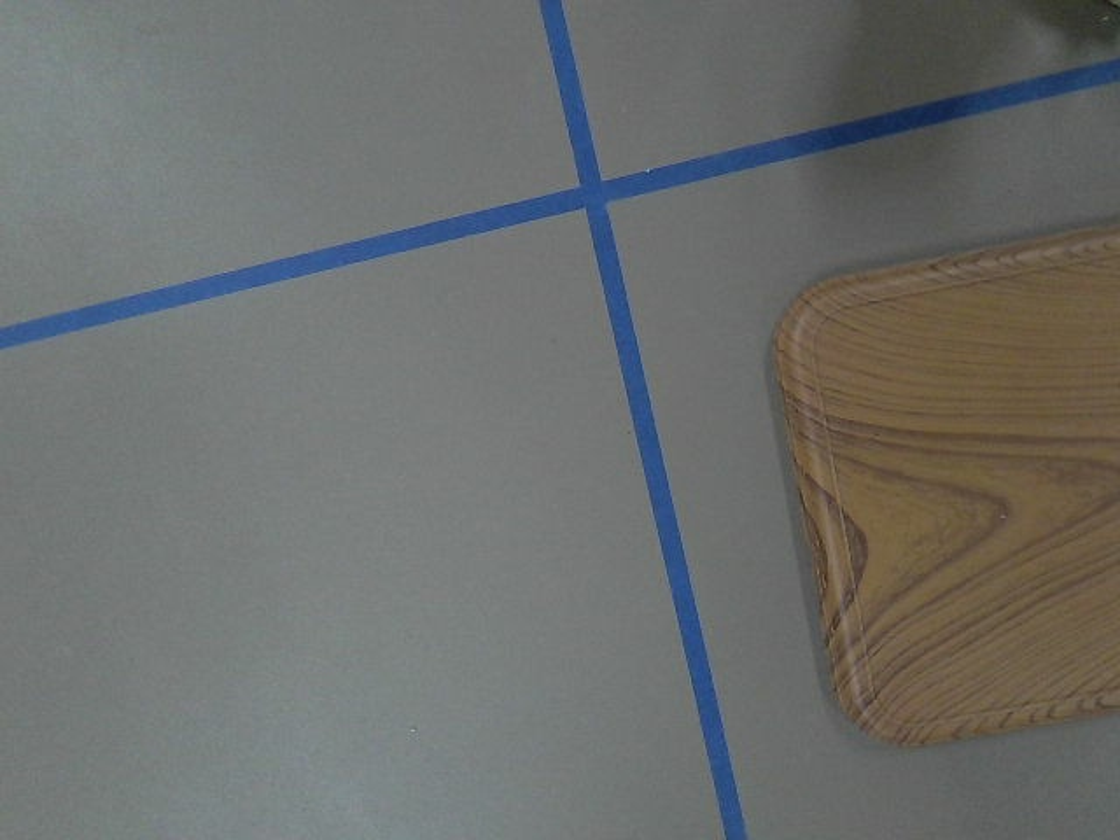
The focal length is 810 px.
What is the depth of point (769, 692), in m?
0.386
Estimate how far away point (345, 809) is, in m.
0.402
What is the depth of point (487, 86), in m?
0.376
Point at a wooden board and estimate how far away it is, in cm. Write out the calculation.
Location: (951, 385)
Edges: (941, 259), (1021, 725)
Apparent span = sqrt((1021 - 941)^2 + (725 - 259)^2) = 473 px
Actual span: about 21.3 cm
Distance from the camera = focal length * actual span / apparent span = 810 * 21.3 / 473 = 36.5 cm
